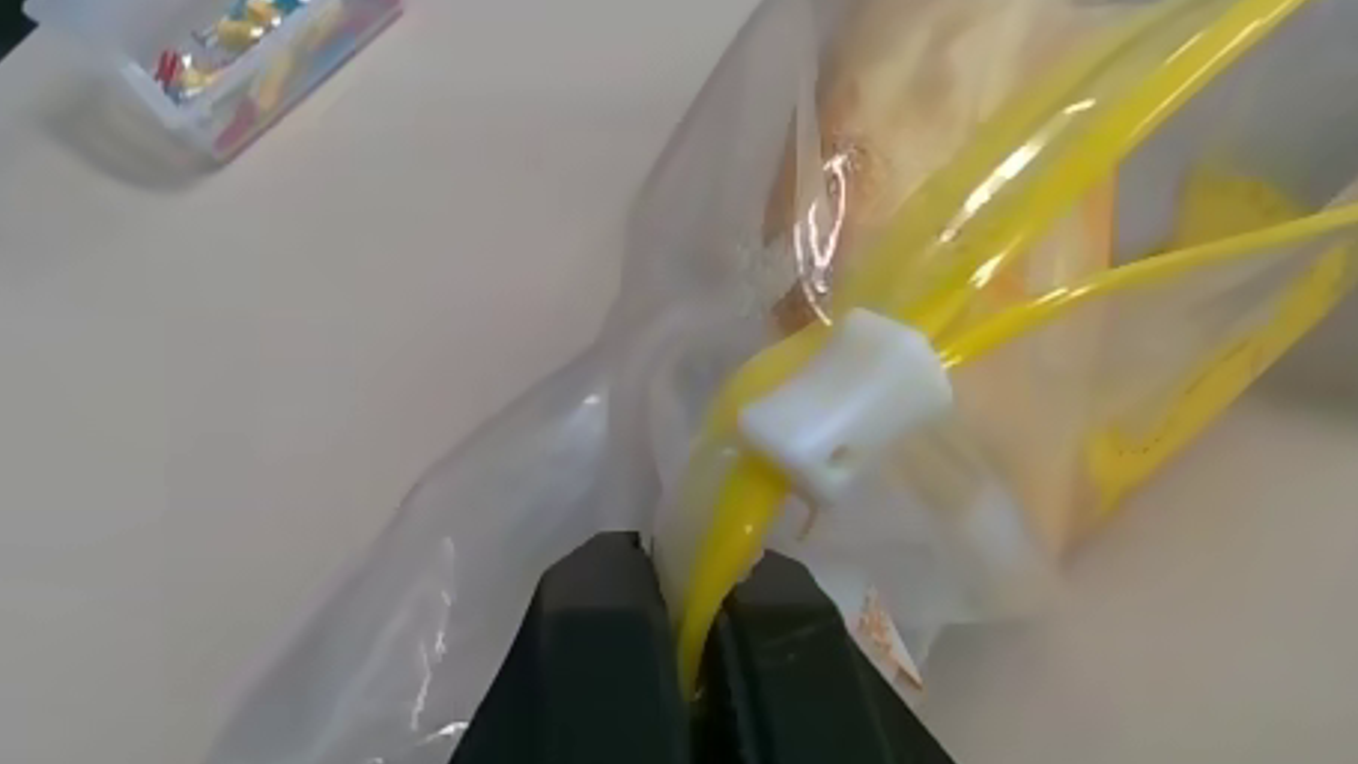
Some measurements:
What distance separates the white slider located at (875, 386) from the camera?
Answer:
About 75 millimeters.
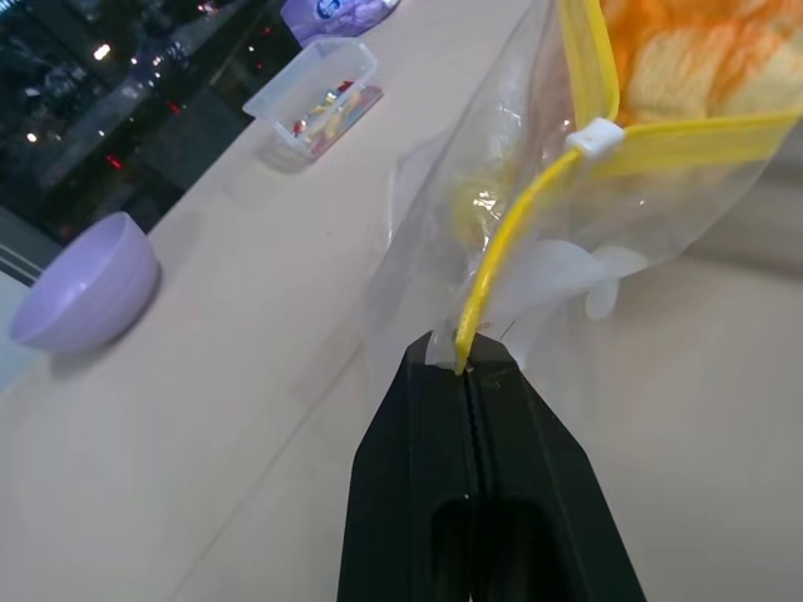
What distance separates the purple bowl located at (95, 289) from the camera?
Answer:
About 372 millimeters.
